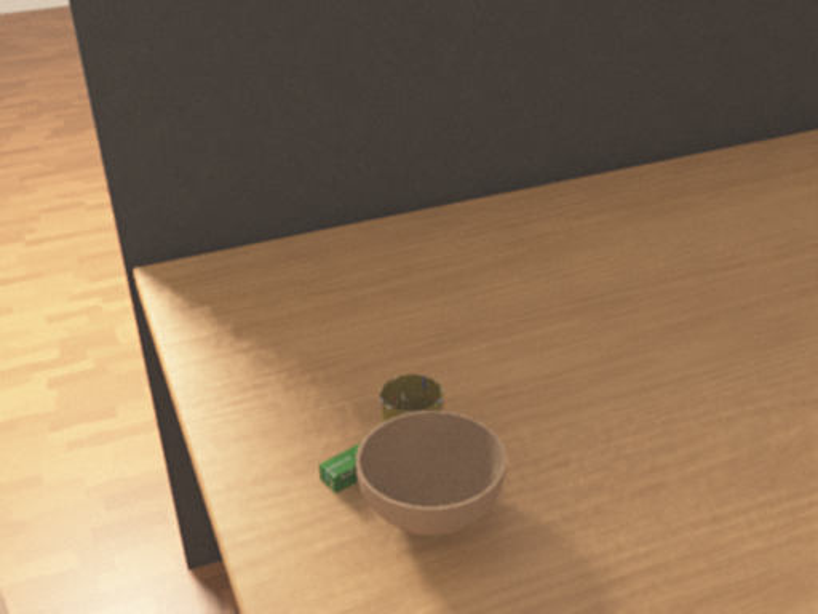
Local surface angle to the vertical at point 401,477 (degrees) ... 49
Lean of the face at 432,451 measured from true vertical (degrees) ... 35
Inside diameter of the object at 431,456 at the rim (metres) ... 0.130
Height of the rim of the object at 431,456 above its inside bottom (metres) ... 0.064
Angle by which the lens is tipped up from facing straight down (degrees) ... 58
